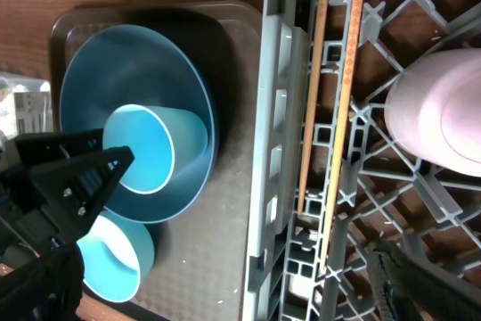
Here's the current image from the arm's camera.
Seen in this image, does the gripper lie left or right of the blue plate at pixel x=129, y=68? Right.
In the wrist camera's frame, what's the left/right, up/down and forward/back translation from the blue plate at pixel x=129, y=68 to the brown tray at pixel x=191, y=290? Right 2.6 in, down 10.7 in, forward 1.8 in.
